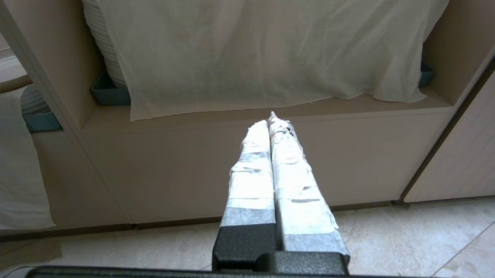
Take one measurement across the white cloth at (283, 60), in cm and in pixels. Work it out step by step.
Physical size: about 64.5 cm
Edges: (118, 60), (420, 60)
Apparent size = 420 - 118 = 302 px
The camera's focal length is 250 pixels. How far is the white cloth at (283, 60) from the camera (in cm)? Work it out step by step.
Depth = focal length * physical size / apparent size = 250 * 64.5 / 302 = 53.4 cm
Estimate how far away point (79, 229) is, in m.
0.77
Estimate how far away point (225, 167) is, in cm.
62.5
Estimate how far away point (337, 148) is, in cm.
61.0
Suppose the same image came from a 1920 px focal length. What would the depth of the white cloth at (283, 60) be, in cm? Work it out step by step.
Depth = focal length * physical size / apparent size = 1920 * 64.5 / 302 = 410.1 cm
